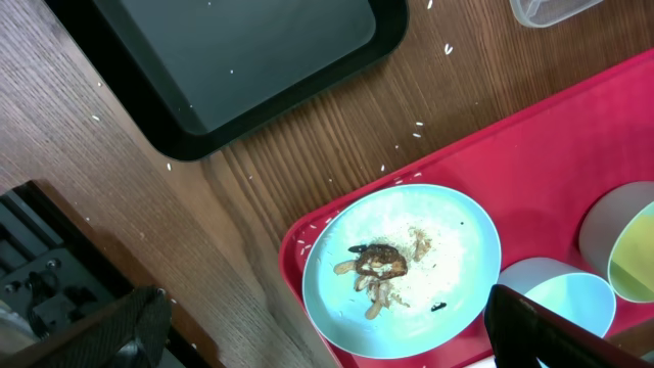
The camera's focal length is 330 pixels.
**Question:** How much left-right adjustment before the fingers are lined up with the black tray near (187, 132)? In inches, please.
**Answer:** Just about 4 inches to the left.

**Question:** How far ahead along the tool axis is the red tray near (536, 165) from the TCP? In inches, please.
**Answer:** About 8 inches along the axis.

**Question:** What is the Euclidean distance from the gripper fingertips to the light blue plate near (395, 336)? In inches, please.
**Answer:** It measures 11 inches.

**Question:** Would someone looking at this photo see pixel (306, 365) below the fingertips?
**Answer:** Yes.

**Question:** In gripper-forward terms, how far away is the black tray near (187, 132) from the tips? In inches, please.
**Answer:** It's 7 inches.

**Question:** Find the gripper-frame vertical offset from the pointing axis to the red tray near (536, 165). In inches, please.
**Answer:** You'd move 2 inches down.

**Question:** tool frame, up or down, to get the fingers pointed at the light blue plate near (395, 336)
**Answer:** Move down.

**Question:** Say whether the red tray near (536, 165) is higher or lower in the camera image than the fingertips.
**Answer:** In the camera image, the red tray near (536, 165) appears higher than the fingertips.

